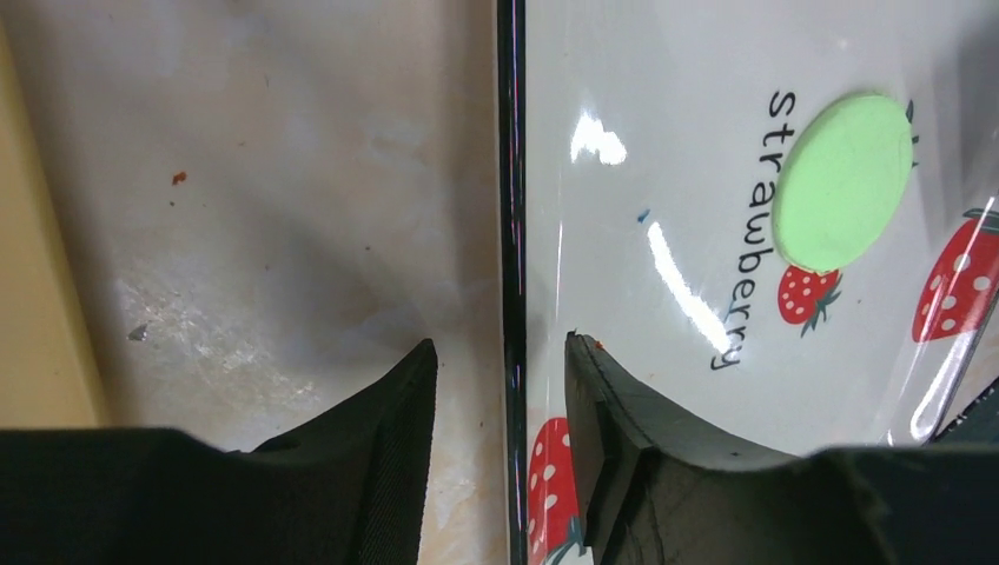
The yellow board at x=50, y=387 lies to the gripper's left.
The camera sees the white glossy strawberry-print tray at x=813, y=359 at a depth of 23.4 centimeters.
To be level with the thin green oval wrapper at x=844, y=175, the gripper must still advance 6.6 centimeters.
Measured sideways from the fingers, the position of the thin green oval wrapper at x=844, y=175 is 12.1 centimeters right.
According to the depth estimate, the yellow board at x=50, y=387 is 11.3 centimeters from the camera.
